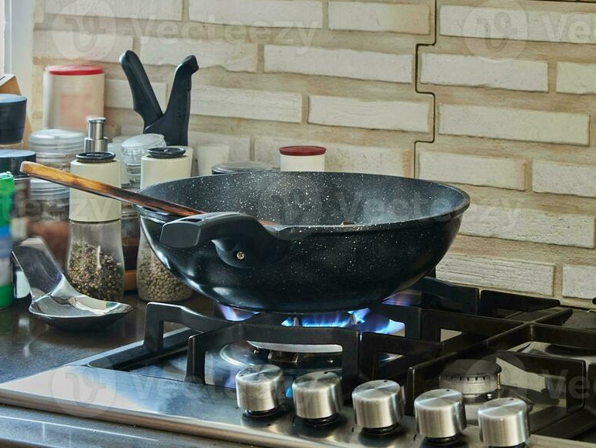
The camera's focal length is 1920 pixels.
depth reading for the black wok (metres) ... 1.62
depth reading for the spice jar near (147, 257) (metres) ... 1.99
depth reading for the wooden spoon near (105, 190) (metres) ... 1.73
